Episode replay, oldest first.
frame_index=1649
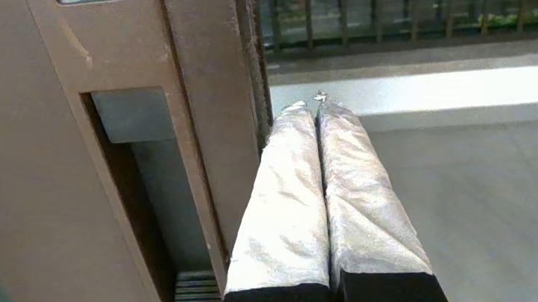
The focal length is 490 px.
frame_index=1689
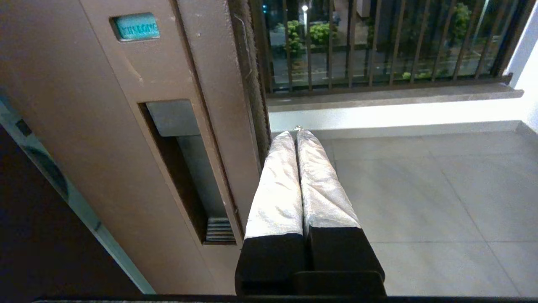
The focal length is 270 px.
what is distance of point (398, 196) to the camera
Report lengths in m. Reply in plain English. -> Its depth is about 1.41 m.
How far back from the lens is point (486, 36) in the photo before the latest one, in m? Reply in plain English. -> 1.80 m from the camera.
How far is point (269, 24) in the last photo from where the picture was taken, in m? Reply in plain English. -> It's 1.65 m away.
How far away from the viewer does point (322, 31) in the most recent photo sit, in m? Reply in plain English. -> Depth: 1.64 m.
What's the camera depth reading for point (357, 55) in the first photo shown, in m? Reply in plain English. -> Point (357, 55) in the first photo shown sits about 1.87 m away.
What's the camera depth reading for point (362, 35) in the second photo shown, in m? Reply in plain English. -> Looks like 1.62 m.
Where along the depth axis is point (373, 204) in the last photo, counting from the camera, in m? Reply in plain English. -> It's about 1.40 m away.
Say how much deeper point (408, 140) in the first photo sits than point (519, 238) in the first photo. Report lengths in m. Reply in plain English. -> 0.36 m farther.
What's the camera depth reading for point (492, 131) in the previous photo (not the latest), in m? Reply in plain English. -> Estimated at 1.74 m.
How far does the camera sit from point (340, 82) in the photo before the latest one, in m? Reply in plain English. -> 1.77 m from the camera.
